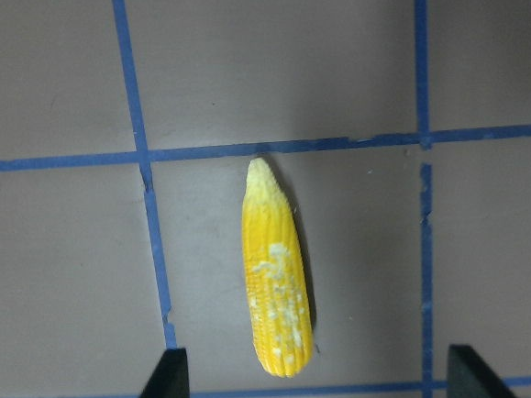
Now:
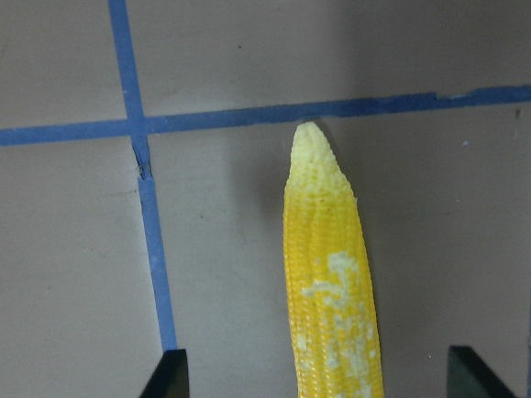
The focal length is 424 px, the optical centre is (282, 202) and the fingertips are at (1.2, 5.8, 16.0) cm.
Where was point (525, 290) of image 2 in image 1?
[417, 273]
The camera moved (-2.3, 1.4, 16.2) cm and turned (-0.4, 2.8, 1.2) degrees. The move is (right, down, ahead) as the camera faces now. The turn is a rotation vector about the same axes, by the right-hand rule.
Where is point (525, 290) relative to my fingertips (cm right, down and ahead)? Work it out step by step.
Same point in image 1: (417, 273)
Lens distortion: small
Corrected for the turn = (417, 273) rotated by (0.4, -2.8, -1.2) degrees = (396, 266)
Parallax in x = 396 - 525 = -129 px
Pixels from centre = 396 - 282 = 114 px
Depth = (focal length * move right - pixels from centre * move ahead) / parallax = (424 * (-2.3) - 114 * 16.2) / (-129) = (-975.2 - 1846.8) / (-129) = -2822 / (-129) = 21.9 cm
Right of the camera = (x - centre x) * depth / focal length = (525 - 282) * 21.9 / 424 = 12.6 cm
Down from the camera = (y - centre y) * depth / focal length = (290 - 202) * 21.9 / 424 = 4.5 cm
From the fingertips = (right, down, depth) - fingertips = (12.6, 4.5, 21.9) - (1.2, 5.8, 16.0) = (11.4, -1.3, 5.9) cm
Would closing now pinch that exact spot? no
